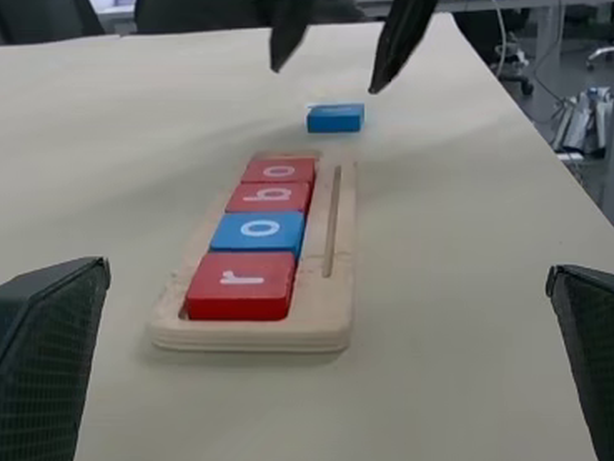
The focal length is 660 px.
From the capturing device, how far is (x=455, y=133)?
0.357m

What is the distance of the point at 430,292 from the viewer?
0.694ft

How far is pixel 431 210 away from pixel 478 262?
48 millimetres

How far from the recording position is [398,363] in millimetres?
178

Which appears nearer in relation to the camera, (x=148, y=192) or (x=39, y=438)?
(x=39, y=438)

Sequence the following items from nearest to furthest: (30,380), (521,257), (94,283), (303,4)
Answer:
(30,380)
(94,283)
(521,257)
(303,4)

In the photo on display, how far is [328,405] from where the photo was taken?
0.164 m

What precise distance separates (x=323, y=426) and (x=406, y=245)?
0.332 ft

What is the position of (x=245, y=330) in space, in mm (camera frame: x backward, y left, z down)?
(-185, 18, 28)

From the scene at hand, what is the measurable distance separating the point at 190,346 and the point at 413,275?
80mm

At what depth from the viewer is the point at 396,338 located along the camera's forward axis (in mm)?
189

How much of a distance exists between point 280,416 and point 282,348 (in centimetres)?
2.8

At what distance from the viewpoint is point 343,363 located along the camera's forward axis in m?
0.179

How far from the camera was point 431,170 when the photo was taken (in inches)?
12.26

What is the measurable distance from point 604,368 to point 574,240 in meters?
0.164

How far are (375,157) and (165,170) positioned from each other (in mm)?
105

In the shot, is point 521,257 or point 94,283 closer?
point 94,283

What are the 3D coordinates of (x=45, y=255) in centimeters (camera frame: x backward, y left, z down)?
(-24.8, 10.0, 1.0)

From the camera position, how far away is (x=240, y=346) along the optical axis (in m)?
0.186

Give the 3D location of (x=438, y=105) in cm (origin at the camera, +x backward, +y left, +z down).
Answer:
(-41.0, -8.1, -7.7)

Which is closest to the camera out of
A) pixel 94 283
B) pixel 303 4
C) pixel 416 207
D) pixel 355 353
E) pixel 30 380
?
pixel 30 380

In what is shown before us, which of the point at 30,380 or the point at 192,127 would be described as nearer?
the point at 30,380

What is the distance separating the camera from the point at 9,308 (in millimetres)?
72
